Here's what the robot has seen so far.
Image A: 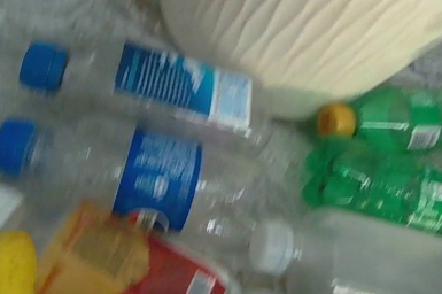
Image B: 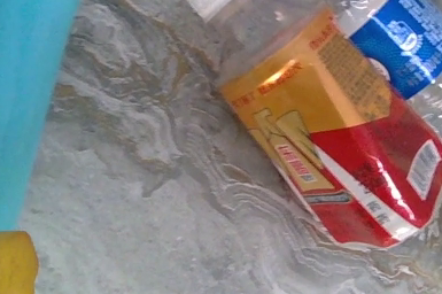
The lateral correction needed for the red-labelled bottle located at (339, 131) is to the right.
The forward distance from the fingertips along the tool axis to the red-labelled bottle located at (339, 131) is 7.4 centimetres.
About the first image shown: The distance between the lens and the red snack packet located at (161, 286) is 21.7 centimetres.
